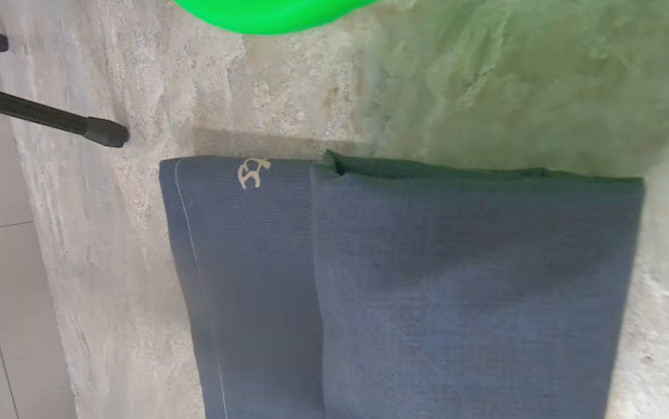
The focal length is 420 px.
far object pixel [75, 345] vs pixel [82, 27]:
pixel [75, 345]
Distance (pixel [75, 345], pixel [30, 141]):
23.0 cm
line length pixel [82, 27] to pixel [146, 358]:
27.8 cm
